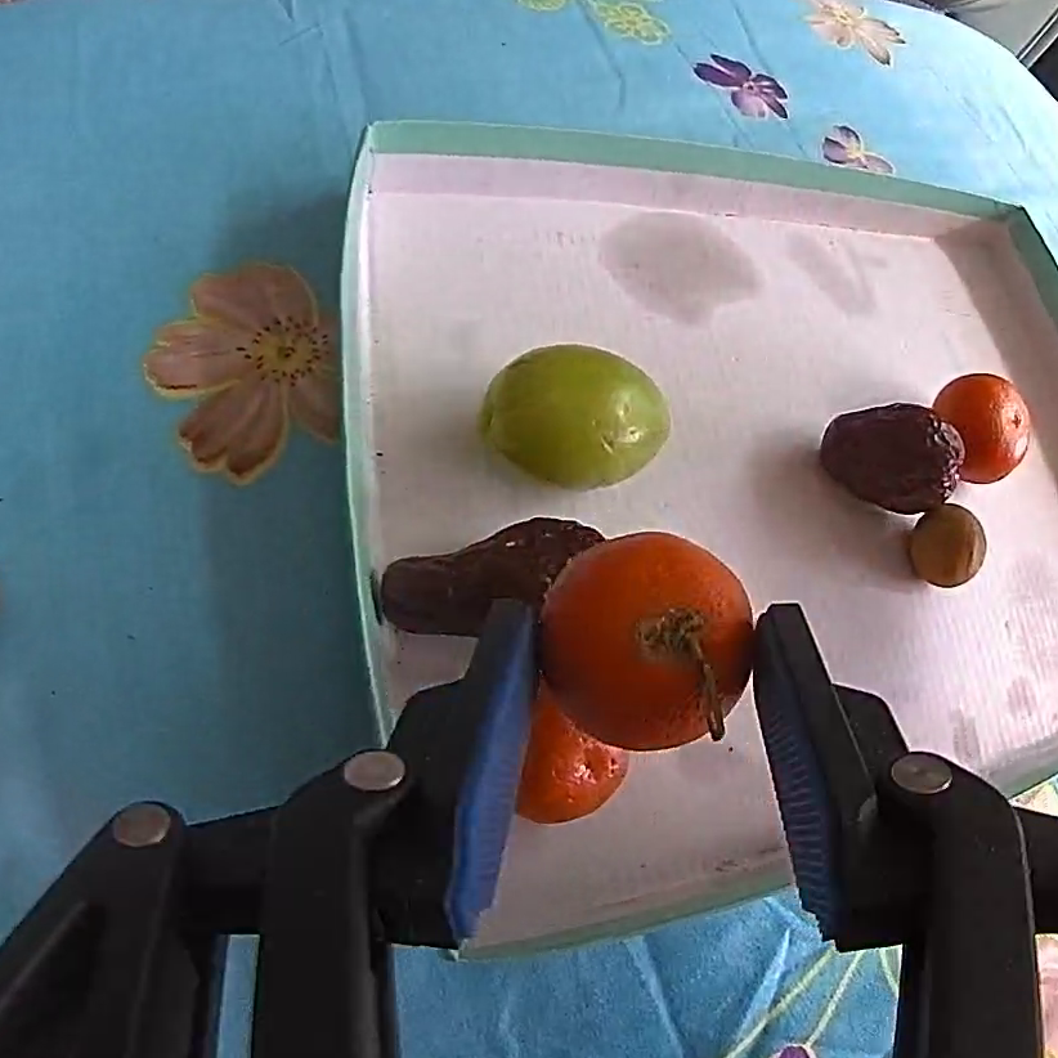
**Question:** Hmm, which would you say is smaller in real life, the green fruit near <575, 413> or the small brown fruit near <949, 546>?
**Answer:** the small brown fruit

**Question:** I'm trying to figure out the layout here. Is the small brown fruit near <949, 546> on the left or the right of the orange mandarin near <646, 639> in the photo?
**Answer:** right

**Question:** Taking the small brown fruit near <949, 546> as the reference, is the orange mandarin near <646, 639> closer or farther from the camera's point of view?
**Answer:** closer

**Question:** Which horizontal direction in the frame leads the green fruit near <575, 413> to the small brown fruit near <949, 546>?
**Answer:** right

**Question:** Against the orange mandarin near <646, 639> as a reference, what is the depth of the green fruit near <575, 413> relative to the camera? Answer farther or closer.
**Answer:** farther

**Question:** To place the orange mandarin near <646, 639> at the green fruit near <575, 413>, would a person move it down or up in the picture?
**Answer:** up

